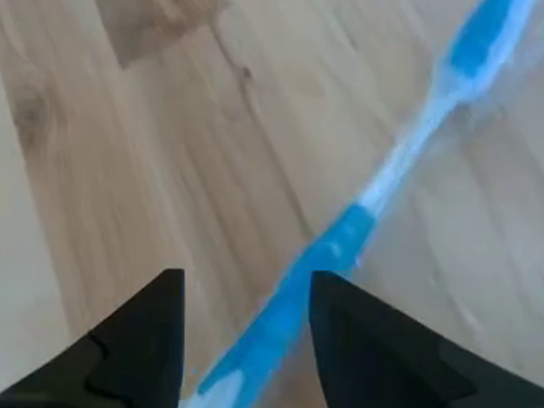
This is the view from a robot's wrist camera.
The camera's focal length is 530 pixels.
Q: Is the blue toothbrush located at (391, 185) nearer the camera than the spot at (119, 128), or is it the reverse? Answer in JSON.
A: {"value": "blue toothbrush located at (391, 185)"}
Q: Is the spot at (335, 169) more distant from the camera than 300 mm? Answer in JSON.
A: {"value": false}
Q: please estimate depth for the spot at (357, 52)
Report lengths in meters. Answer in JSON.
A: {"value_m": 0.15}
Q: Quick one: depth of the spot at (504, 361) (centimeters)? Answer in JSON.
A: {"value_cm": 12}
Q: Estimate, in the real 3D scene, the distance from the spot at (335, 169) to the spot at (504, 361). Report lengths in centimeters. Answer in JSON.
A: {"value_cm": 6}
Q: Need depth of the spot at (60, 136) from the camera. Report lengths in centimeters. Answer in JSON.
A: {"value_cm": 17}
